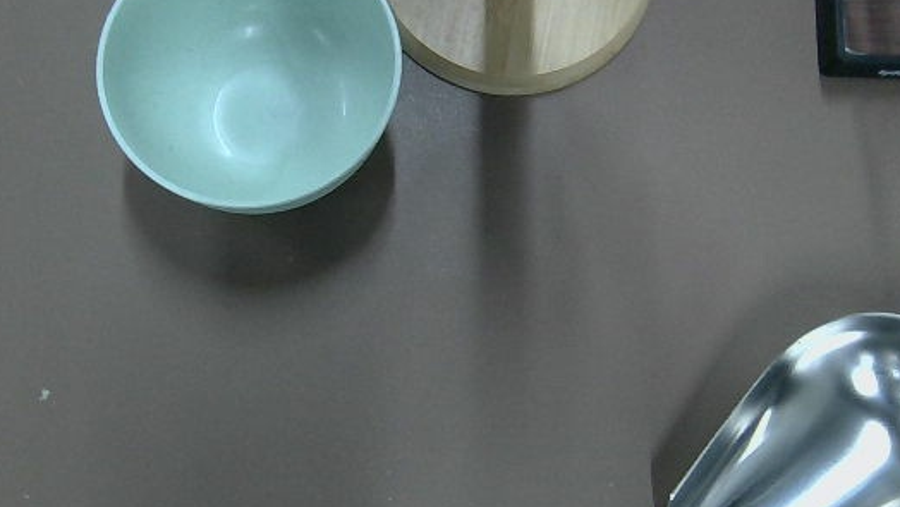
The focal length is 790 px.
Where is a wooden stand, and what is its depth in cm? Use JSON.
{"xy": [509, 7], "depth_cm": 40.4}
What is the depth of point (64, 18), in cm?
41.3
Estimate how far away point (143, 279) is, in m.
0.392
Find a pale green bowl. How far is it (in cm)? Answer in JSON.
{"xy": [249, 61], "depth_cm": 39.7}
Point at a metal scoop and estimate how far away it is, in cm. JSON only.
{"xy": [825, 468], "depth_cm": 35.8}
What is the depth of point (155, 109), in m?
0.373
